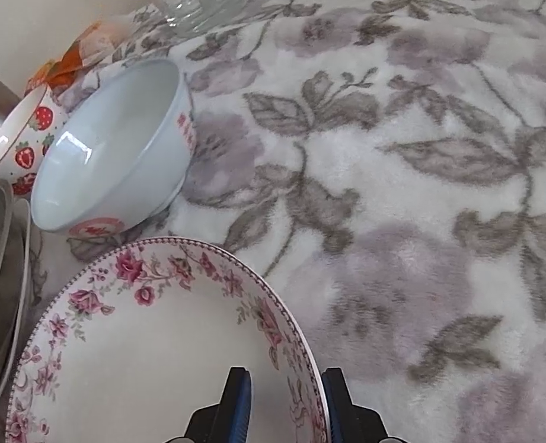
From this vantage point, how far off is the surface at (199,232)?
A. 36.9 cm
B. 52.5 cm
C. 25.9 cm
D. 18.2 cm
D
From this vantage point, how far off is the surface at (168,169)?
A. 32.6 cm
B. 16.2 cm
B
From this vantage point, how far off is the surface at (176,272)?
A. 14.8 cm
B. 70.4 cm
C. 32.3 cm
A
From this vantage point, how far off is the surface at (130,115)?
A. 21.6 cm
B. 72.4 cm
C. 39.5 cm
A
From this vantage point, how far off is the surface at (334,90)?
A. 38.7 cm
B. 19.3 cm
B
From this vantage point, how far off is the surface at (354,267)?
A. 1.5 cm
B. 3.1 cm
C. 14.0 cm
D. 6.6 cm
C
